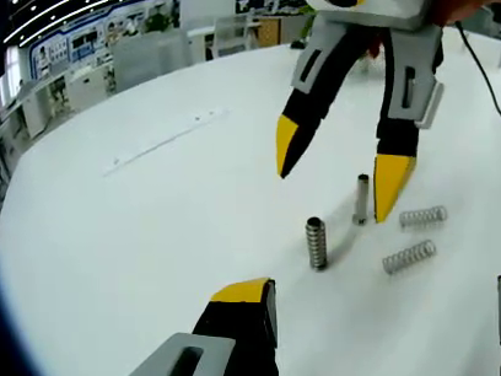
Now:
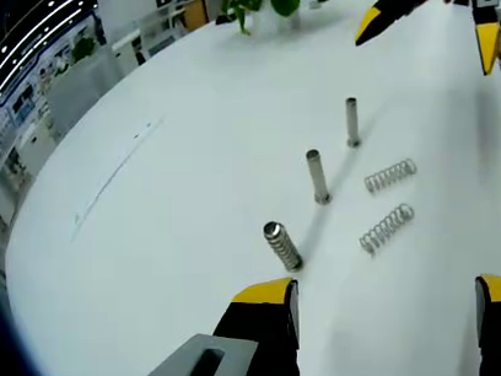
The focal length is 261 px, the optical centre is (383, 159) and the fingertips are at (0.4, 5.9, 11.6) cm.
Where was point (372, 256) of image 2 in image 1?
[391, 277]
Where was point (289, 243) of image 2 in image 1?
[323, 242]
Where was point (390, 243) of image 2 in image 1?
[409, 271]
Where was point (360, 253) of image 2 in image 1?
[381, 272]
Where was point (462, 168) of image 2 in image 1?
[487, 226]
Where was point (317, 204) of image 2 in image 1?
[352, 223]
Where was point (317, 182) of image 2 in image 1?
[359, 204]
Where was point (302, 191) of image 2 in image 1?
[345, 205]
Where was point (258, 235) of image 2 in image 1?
[293, 232]
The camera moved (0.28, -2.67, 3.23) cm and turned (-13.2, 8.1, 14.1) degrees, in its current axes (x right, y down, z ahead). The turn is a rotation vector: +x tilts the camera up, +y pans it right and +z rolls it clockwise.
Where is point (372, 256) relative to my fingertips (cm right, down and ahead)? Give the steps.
In image 1: (391, 277)
Lens distortion: too large to triangulate
Depth by eye ≈ 20.6 cm
Right of the camera ≈ -0.9 cm
Down from the camera ≈ 8.1 cm
Offset = (right, down, depth) - fingertips = (-0.9, 8.1, 20.6) - (0.4, 5.9, 11.6) = (-1.3, 2.2, 9.0) cm
Would closing now pinch that exact spot? no
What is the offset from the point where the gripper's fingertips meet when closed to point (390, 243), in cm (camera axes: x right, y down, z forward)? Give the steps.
In image 1: (409, 271)
Lens distortion: too large to triangulate
Depth by eye ≈ 21.5 cm
Right of the camera ≈ 0.6 cm
Down from the camera ≈ 7.3 cm
Offset = (right, down, depth) - fingertips = (0.6, 7.3, 21.5) - (0.4, 5.9, 11.6) = (0.2, 1.4, 9.9) cm
Would closing now pinch that exact spot? no
